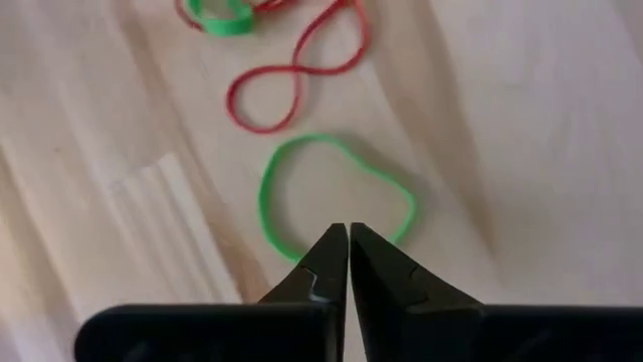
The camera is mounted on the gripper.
* **point (464,57) observed depth:** 117mm
* **point (167,70) observed depth:** 140mm
* **point (509,208) observed depth:** 117mm
* **point (278,110) observed depth:** 131mm
* **point (267,281) observed depth:** 136mm
